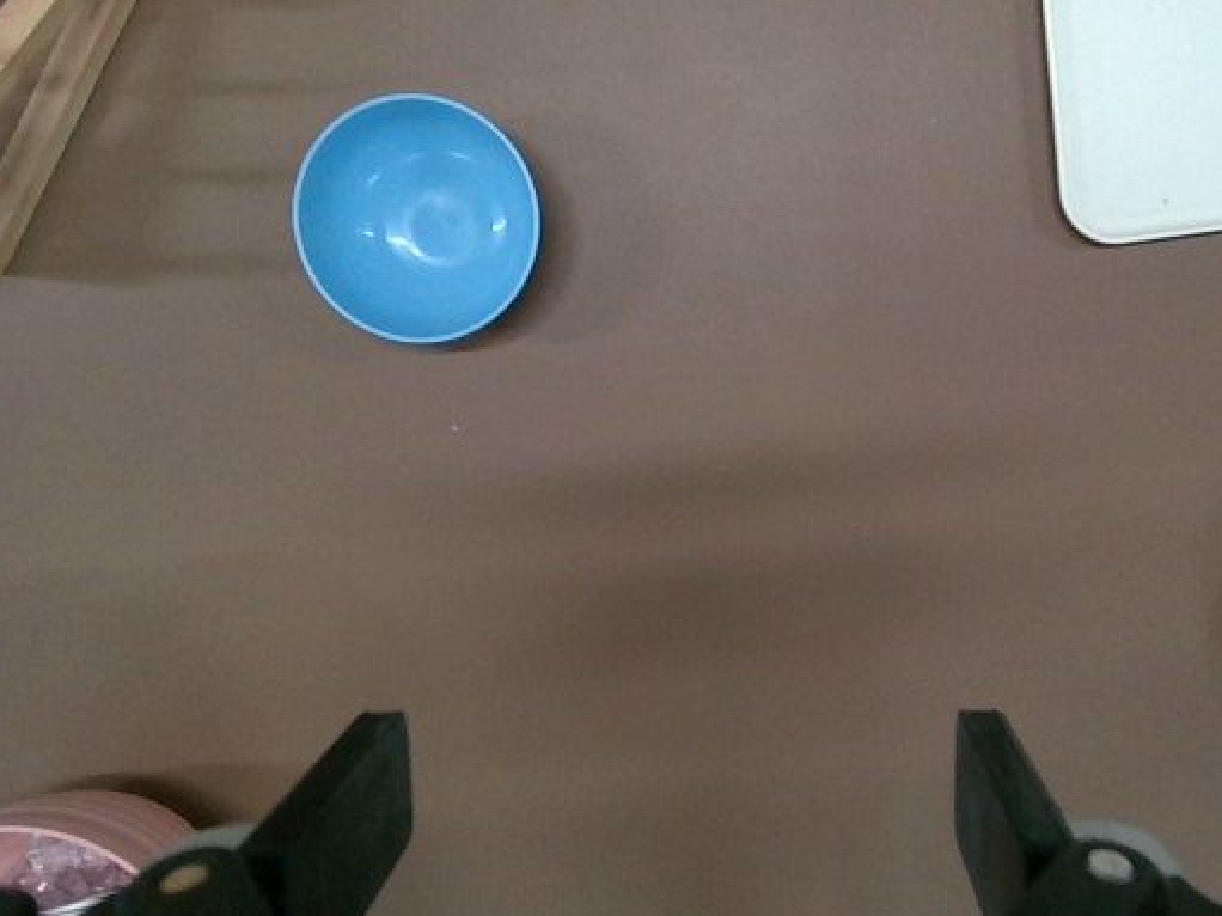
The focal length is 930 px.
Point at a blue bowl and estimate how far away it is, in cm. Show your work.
Location: (414, 197)
Edges: (327, 129), (504, 307)
Size in the image = √((504 − 327)² + (307 − 129)²) = 251 px
True size ≈ 13.6 cm
Distance = focal length × true size / size in the image = 930 × 13.6 / 251 = 50.4 cm
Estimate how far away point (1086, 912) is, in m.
0.10
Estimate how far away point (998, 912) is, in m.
0.12
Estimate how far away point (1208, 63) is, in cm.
54.9
